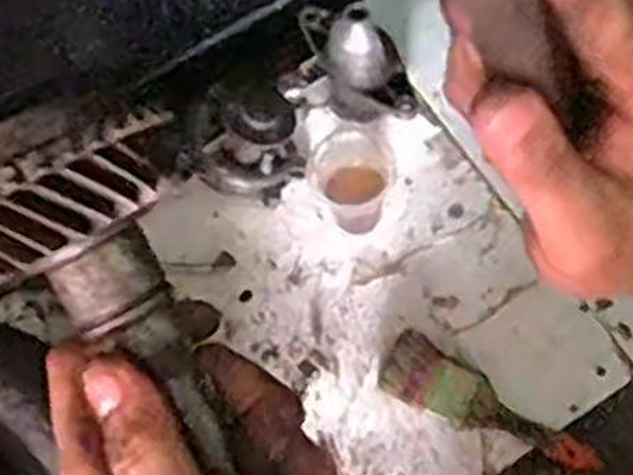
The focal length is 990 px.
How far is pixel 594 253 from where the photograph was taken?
0.27 m

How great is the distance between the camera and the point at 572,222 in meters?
0.26

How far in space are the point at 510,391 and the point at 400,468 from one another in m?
0.10

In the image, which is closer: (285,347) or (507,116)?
(507,116)

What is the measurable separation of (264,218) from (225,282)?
64 millimetres

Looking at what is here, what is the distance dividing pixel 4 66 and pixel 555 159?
571mm

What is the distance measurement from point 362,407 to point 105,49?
13.37 inches

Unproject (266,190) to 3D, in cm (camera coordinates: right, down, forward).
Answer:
(-4.2, -4.0, 84.7)

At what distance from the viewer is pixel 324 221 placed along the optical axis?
848mm

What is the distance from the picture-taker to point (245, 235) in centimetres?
85.4

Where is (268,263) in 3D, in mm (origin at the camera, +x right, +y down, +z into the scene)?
(-40, 22, 845)

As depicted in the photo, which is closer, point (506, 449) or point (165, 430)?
point (165, 430)

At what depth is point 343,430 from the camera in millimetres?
785

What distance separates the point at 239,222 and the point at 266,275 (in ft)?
0.17

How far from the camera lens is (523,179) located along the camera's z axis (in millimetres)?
257

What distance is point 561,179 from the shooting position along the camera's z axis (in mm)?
258

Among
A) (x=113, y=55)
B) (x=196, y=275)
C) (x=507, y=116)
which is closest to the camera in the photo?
(x=507, y=116)

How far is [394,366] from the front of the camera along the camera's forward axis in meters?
0.78

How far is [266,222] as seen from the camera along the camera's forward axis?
85.5cm

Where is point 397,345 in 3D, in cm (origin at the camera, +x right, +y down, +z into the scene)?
(6.4, 8.6, 77.9)

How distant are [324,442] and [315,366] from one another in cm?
6.1

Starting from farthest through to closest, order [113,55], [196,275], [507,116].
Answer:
[196,275] → [113,55] → [507,116]

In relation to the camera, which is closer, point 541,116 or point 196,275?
point 541,116
